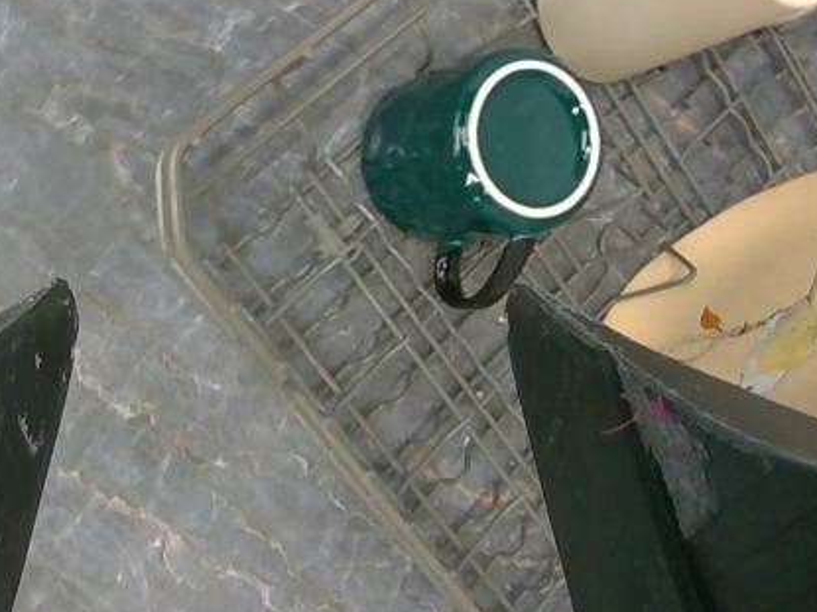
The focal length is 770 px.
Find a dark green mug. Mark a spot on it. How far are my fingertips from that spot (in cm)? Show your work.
Where the fingertips would meet: at (289, 304), depth ≈ 14.9 cm
Dark green mug: at (485, 146), depth ≈ 32.5 cm
Ahead = object depth − fingertip depth = 32.5 − 14.9 = 17.6 cm
Right of the fingertips ≈ 8.0 cm
Down from the fingertips ≈ -4.2 cm
Straight-line distance = √(ahead² + right² + down²) = √(17.6² + 8.0² + (-4.2)²) = 19.8 cm
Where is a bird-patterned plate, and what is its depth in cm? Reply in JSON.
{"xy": [804, 304], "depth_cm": 37.0}
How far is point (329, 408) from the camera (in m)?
0.395
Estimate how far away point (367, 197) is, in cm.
40.8
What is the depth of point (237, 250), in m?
0.380
